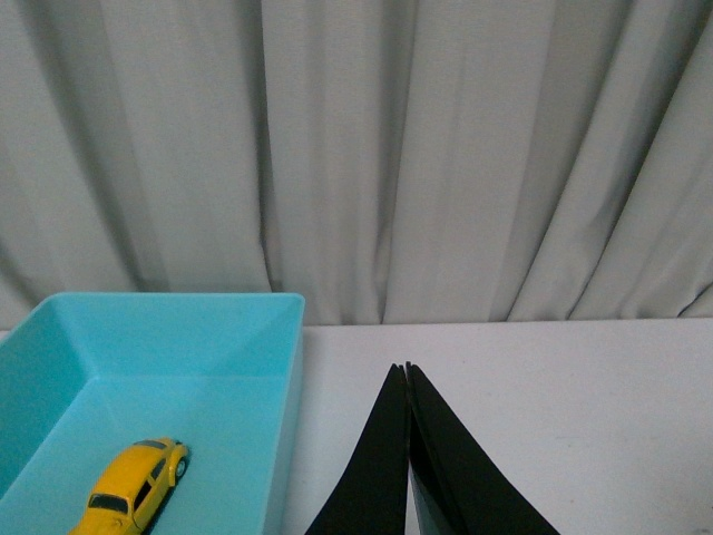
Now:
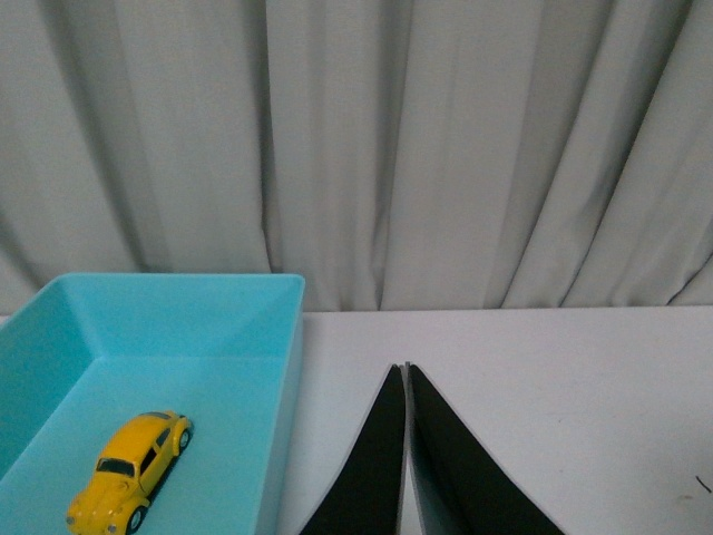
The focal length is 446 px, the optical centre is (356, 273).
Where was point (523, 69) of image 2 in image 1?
[533, 79]
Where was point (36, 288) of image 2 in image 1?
[29, 304]
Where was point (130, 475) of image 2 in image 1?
[124, 512]
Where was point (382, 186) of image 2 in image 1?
[385, 199]
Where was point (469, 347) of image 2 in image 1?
[475, 363]
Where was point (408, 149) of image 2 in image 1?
[412, 163]
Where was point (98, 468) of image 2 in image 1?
[90, 504]
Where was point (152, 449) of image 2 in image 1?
[146, 483]
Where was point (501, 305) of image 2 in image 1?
[507, 318]
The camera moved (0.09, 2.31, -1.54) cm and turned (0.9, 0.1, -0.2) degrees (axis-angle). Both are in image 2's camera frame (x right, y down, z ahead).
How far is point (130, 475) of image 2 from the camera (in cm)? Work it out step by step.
Match in image 1: (124, 512)
Lens distortion: small
Without the rotation = (124, 512) rotated by (-0.9, -0.1, 0.2) degrees = (120, 520)
Shift in y = 520 - 475 = 45 px
Pixels from centre = 520 - 273 = 247 px
Depth = (focal length * move down - pixels from centre * move ahead) / shift = (446 * 2.31 - 247 * (-1.54)) / 45 = (1030.26 - (-380.38)) / 45 = 1410.64 / 45 = 31.3 cm
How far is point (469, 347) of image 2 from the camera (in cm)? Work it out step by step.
Match in image 1: (475, 363)
Lens distortion: small
Without the rotation = (475, 363) rotated by (-0.9, -0.1, 0.2) degrees = (474, 371)
Shift in y = 371 - 347 = 24 px
Pixels from centre = 371 - 273 = 98 px
Depth = (focal length * move down - pixels from centre * move ahead) / shift = (446 * 2.31 - 98 * (-1.54)) / 24 = (1030.26 - (-150.92)) / 24 = 1181.18 / 24 = 49.2 cm
